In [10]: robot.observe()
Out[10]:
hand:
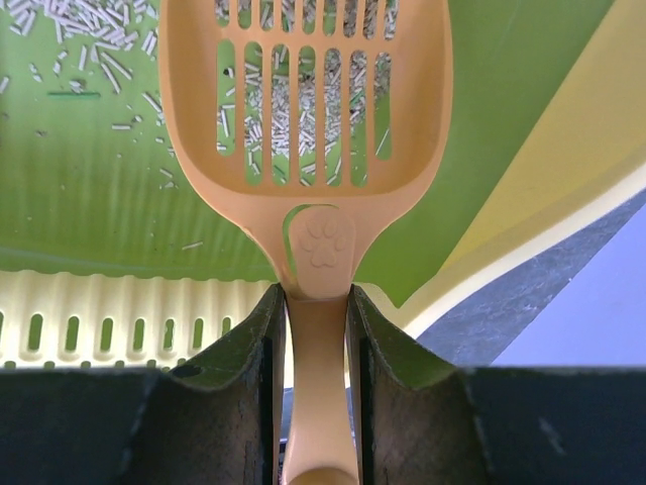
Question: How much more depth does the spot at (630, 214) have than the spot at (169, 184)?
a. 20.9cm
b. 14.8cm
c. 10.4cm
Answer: b.

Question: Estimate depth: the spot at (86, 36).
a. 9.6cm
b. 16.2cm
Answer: b.

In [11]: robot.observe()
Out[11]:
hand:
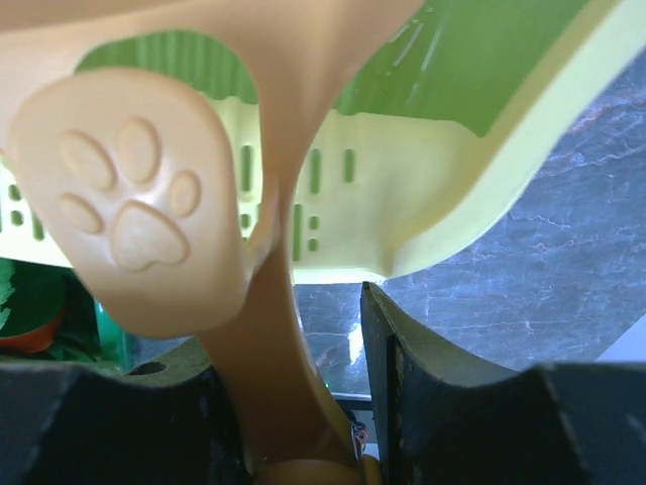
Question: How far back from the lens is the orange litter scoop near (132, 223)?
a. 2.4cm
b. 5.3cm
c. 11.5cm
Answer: b.

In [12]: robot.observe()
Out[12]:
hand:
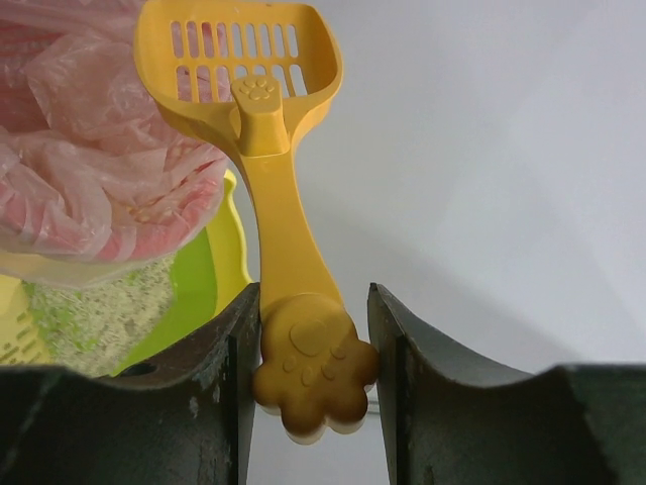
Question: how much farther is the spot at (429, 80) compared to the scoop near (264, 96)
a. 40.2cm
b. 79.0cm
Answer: a.

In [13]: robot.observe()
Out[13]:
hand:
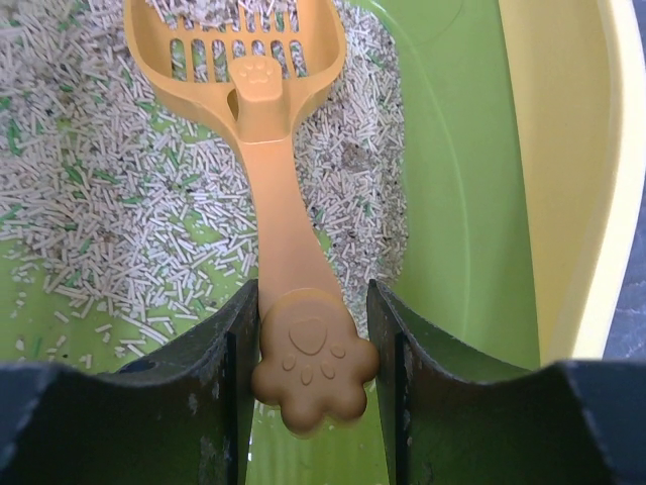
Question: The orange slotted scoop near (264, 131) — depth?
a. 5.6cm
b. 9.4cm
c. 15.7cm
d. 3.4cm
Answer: c.

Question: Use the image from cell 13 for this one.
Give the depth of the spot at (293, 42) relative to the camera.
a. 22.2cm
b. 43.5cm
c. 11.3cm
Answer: a.

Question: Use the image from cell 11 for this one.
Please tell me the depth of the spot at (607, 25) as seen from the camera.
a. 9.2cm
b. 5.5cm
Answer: a.

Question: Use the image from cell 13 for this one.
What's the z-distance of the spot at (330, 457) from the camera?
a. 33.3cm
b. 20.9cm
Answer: b.

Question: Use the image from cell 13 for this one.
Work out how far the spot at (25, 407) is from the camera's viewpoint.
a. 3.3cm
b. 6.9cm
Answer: a.

